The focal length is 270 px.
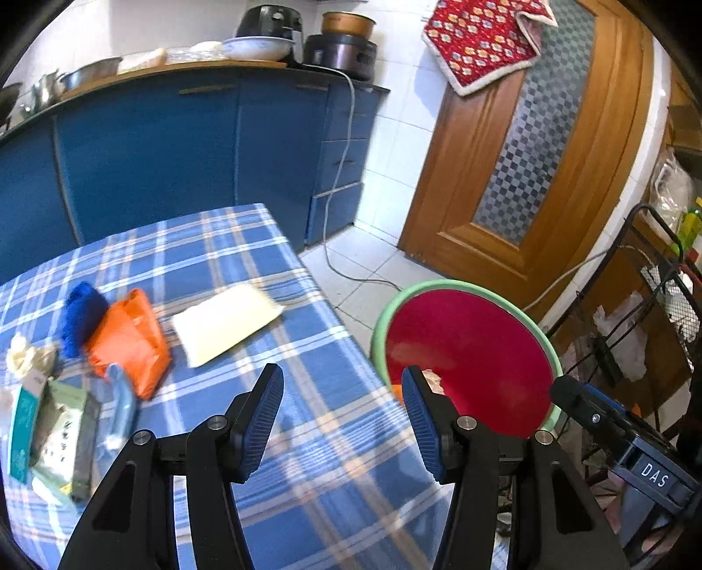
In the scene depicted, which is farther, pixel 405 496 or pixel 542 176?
pixel 542 176

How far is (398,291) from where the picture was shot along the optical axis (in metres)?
1.176

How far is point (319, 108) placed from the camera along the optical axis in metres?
0.766

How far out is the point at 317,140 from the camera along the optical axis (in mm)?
870

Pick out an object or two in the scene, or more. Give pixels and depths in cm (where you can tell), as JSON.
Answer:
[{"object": "desk", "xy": [306, 438], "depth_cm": 16.6}, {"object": "blurred pale blue packet", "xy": [118, 403]}]

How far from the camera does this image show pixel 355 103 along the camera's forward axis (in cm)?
89.0

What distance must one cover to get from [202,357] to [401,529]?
0.187 metres

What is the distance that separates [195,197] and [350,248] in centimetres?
85.1

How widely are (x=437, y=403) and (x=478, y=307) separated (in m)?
0.323

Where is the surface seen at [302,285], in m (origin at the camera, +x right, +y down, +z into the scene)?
(-0.044, -0.014, 0.273)

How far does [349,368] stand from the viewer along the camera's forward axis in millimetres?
213

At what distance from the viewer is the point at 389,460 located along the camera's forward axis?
162 mm

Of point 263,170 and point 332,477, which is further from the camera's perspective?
point 263,170

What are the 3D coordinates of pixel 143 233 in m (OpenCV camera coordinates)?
(-0.282, -0.092, 0.294)

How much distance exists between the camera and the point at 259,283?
26.4 cm

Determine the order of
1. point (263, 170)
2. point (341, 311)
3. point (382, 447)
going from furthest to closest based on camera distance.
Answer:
point (341, 311), point (263, 170), point (382, 447)

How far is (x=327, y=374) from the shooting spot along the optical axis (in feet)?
0.676

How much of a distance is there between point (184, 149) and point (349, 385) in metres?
0.638
